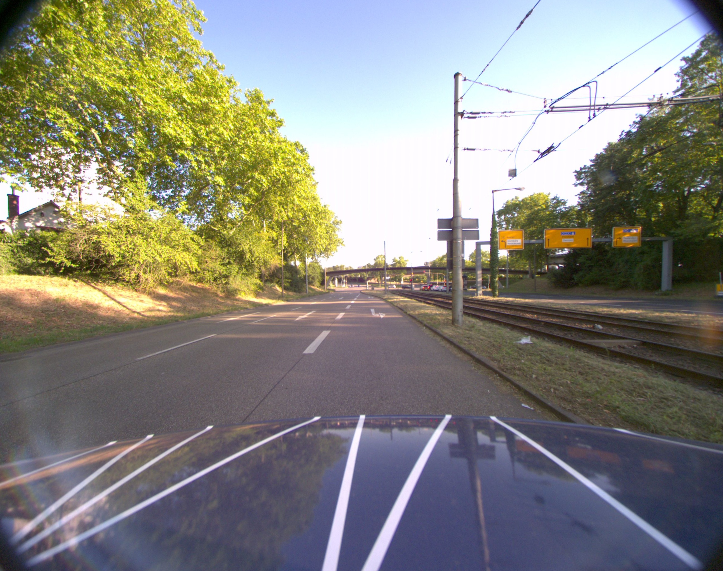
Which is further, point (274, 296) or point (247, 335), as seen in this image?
point (274, 296)

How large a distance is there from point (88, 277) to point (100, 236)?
7205mm

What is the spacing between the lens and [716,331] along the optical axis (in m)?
7.59

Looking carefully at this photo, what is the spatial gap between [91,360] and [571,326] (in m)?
15.0

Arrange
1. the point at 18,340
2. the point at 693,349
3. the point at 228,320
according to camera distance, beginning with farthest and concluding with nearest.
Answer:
the point at 228,320 > the point at 18,340 > the point at 693,349

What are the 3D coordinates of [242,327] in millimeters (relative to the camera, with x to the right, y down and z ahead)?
(-5260, 1705, 11121)

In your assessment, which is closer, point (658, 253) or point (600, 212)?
point (658, 253)

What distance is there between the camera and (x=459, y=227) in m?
8.04

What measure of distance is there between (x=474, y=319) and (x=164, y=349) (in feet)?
38.7

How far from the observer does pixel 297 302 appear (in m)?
28.3

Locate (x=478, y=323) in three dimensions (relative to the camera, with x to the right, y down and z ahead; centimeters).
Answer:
(442, 135, 967)

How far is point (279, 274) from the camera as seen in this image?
40.1m

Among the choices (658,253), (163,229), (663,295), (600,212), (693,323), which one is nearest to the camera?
(693,323)

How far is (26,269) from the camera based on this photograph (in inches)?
602

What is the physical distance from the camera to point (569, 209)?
122 feet

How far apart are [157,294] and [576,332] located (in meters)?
21.8

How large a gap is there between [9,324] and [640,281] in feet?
154

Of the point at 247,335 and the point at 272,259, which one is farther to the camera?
the point at 272,259

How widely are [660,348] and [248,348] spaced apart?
1073 centimetres

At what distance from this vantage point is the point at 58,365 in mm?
6119

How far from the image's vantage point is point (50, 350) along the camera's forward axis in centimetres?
738

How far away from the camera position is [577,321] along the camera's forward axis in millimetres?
10049

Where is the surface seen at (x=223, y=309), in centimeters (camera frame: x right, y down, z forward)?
(-1018, 152, 1847)
